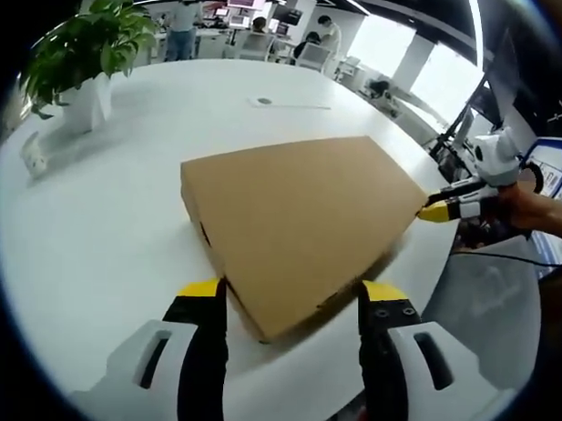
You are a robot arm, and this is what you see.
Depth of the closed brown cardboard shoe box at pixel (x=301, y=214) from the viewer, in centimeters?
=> 15.0 centimeters
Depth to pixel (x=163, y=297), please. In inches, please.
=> 6.3 inches
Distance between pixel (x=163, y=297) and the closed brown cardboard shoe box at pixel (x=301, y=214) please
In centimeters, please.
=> 16.5 centimeters
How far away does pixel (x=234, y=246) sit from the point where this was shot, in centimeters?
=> 12.2 centimeters
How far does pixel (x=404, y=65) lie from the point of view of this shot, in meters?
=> 3.091 meters
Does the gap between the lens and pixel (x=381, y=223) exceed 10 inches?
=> no
